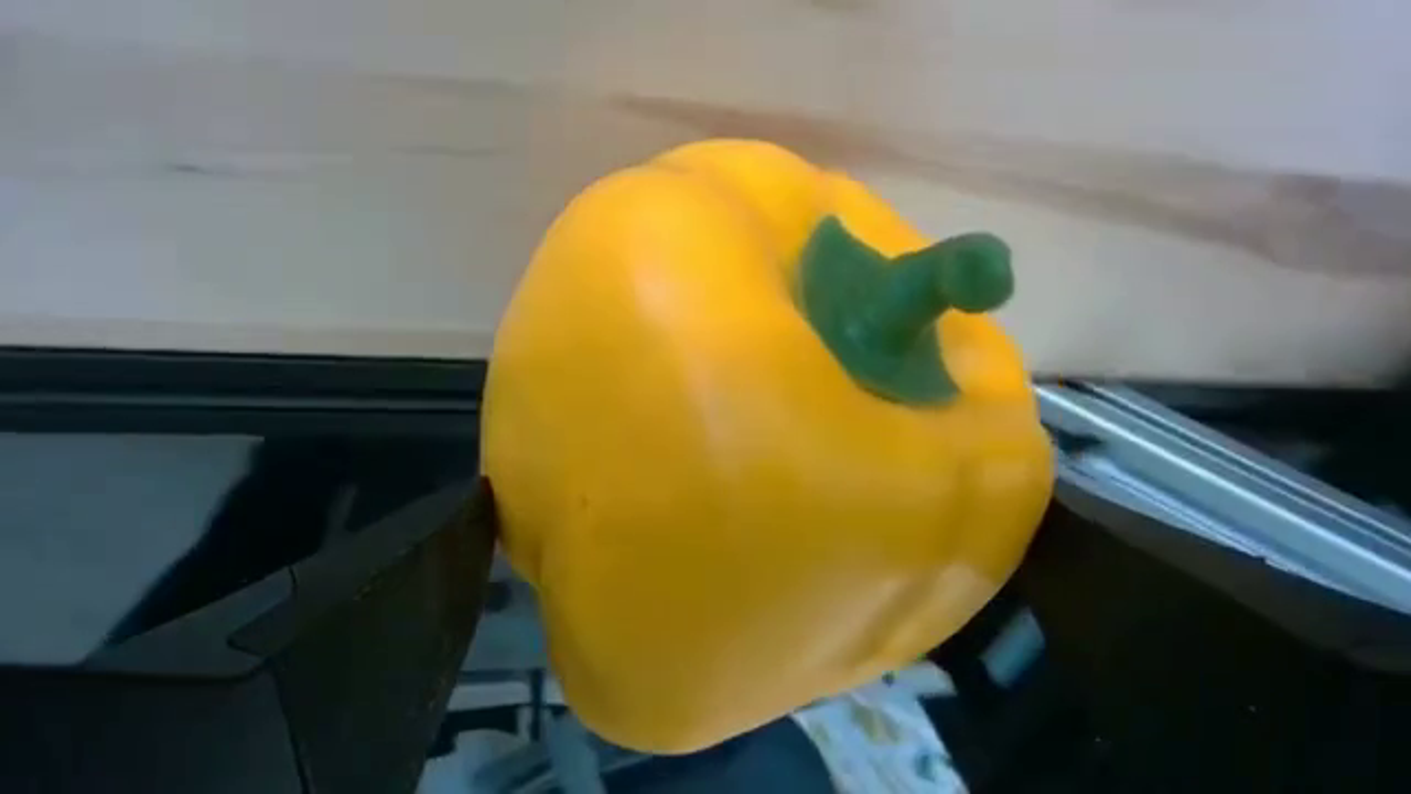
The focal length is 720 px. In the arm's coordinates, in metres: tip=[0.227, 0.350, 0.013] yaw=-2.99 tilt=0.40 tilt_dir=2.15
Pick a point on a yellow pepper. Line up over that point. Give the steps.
Yellow pepper: at (750, 464)
Spot straight below the gripper: (772, 520)
Error right in the image ≈ -0.009 m
Error up in the image ≈ 0.034 m
Image right, in the arm's axes = (cos(yaw), sin(yaw)) = (cos(-2.99), sin(-2.99)) = (-0.989, -0.151)
Image up, in the arm's axes = (-sin(yaw), cos(yaw)) = (0.151, -0.989)
Move = error right × image right + error up × image up = -0.009 × (-0.989, -0.151) + 0.034 × (0.151, -0.989) = (0.014, -0.032) m
Target = tip + move = (0.227, 0.350) + (0.014, -0.032) = (0.241, 0.318) m
Length of the move = √(0.014² + (-0.032)²) = 0.035 m
Lined up before moving (within 0.02 m)? 0.035 ≥ 0.02, so no
